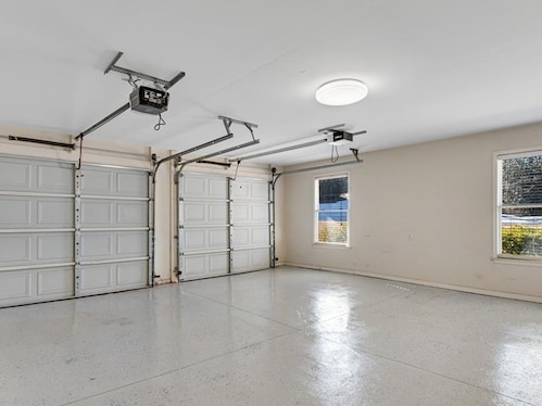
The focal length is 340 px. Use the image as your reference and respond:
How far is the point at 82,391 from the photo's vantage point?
224 centimetres

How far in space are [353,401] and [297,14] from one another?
2.50 meters

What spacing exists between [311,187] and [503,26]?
18.3 feet

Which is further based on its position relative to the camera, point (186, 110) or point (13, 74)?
point (186, 110)

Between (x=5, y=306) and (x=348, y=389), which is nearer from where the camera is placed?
(x=348, y=389)

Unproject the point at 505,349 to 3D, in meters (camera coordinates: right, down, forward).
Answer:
(2.10, 1.32, 3.06)

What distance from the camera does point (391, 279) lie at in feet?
20.7

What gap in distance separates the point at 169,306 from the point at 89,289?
1603mm

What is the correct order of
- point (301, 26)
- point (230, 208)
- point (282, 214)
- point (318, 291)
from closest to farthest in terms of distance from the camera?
point (301, 26)
point (318, 291)
point (230, 208)
point (282, 214)

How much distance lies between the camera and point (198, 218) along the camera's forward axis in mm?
6561

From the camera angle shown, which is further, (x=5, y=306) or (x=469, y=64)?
(x=5, y=306)

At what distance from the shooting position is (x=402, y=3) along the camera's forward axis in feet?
6.81

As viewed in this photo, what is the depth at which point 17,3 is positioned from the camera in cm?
198

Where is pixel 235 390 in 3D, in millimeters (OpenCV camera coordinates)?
(-250, 1297, 2287)

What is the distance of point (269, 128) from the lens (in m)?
4.84

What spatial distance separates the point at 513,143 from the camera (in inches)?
196

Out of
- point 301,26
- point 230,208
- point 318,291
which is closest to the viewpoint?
point 301,26

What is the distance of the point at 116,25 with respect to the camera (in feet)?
7.26

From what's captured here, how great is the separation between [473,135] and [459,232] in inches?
60.7

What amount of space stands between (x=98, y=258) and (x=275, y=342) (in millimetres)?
3505

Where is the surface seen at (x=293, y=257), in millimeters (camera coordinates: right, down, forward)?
(545, 1342, 8166)

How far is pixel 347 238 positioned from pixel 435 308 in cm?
287

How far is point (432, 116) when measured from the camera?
4.40m
